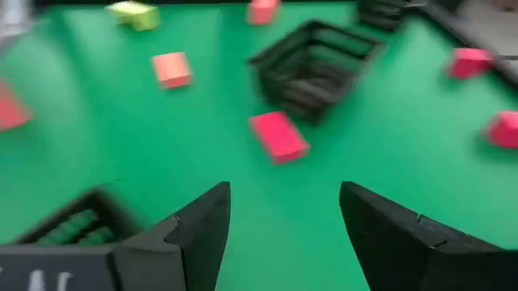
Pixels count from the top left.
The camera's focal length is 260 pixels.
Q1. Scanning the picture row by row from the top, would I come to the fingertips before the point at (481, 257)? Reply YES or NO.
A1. YES

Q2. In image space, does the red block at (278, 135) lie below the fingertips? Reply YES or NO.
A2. NO

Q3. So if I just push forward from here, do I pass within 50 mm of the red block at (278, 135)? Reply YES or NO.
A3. YES

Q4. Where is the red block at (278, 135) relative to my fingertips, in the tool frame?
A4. right by 7 mm, down by 29 mm and forward by 164 mm

